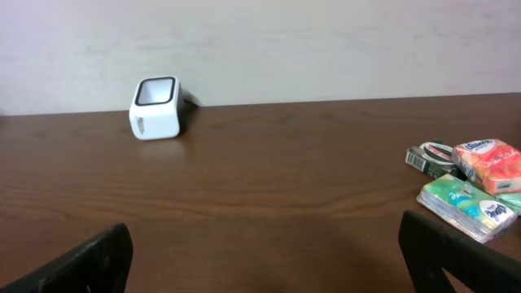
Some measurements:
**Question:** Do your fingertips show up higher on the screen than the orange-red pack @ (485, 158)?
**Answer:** no

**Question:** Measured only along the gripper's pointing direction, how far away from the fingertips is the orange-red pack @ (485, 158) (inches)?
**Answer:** 8.0

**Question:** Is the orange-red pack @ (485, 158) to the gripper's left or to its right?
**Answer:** right

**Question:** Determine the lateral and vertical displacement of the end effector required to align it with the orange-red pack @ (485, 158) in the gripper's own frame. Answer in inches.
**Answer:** 10.5 right, 2.8 down

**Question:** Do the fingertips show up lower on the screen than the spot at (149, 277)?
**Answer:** no

